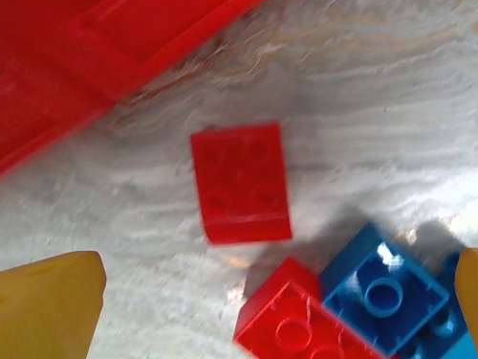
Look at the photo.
Query: Turn this photo 90° to the right: does the blue lego at <375, 286> end up above or below the red lego at <239, 162>?
Result: below
Query: Viewed upside down, would the red lego at <239, 162> look higher in the photo than the blue lego at <375, 286>?
Result: no
Query: A person facing toward the camera: which side of the red lego at <239, 162> is the blue lego at <375, 286> on for them, left or right?
Result: left
